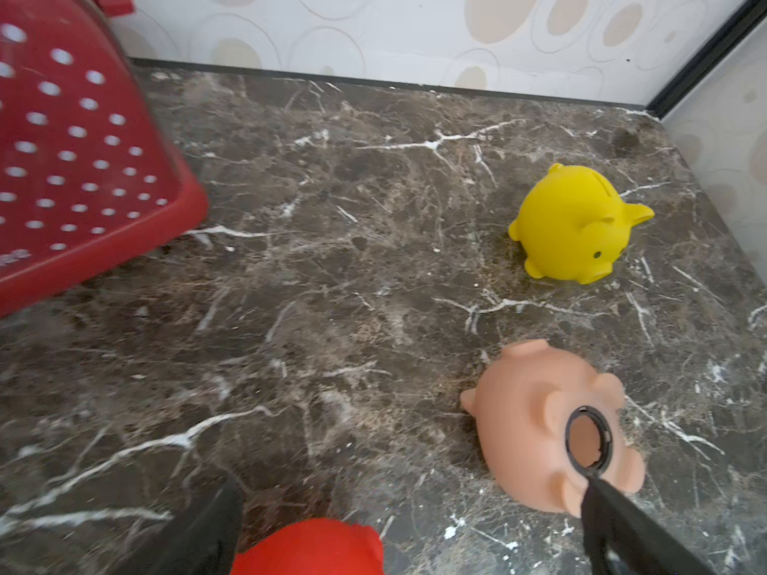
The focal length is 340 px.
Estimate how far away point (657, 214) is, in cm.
52.9
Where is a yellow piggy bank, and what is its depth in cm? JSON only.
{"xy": [571, 227], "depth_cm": 33.6}
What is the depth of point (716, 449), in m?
0.385
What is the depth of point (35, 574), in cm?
20.5
